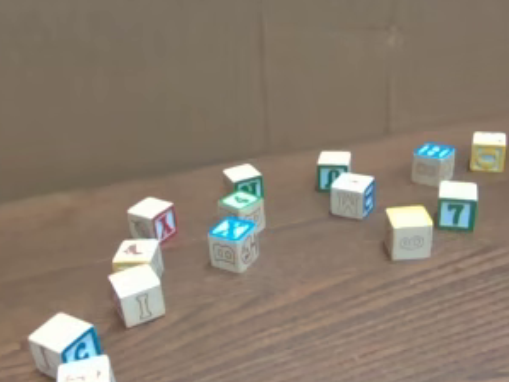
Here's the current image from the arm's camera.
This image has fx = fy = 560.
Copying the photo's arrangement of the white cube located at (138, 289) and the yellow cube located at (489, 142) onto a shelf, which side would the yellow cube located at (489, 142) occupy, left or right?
right
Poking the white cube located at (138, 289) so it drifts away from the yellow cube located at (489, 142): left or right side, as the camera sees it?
right
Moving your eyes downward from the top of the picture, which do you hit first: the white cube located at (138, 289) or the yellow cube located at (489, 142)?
the yellow cube
